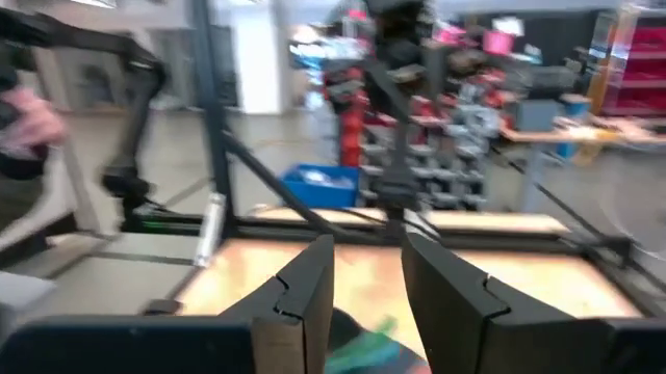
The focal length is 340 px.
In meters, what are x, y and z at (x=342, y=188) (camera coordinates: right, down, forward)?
(0.061, -0.008, 2.238)

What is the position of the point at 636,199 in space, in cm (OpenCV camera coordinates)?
(259.1, 8.8, 285.6)

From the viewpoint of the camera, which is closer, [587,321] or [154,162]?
[587,321]

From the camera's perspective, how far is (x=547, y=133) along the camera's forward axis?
6.678ft

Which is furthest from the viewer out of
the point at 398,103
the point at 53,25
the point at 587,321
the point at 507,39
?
the point at 507,39

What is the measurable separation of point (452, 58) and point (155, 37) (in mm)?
5617

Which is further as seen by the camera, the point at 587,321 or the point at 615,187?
the point at 615,187

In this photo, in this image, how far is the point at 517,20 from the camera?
12.333 feet

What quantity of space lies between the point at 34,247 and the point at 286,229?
227.2 centimetres

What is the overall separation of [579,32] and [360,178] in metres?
3.303

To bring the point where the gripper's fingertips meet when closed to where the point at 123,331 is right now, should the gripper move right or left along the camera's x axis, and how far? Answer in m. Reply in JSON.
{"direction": "left", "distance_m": 0.033}

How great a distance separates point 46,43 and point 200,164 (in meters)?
3.630

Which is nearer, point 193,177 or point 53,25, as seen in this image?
point 53,25

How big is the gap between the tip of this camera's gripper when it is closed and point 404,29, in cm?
32.4

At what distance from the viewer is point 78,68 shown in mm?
4408

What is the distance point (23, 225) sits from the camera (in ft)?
6.690

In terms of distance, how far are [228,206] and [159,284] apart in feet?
4.981

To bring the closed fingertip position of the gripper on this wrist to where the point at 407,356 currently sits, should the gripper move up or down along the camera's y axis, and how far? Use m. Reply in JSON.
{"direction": "down", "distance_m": 0.198}

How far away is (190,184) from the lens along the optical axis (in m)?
3.426

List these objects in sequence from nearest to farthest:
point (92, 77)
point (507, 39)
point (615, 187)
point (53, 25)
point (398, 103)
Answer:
point (398, 103), point (53, 25), point (507, 39), point (615, 187), point (92, 77)

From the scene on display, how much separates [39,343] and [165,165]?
4.458 metres

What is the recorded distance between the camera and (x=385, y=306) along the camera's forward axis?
528 mm

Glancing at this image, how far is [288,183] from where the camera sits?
2326 mm

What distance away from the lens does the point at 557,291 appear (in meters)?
0.551

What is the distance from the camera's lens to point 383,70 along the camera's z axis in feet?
1.149

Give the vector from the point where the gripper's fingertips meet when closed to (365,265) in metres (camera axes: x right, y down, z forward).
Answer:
(0.050, 0.125, 0.528)

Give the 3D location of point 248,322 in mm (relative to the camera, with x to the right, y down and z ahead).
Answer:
(-9, 14, 35)
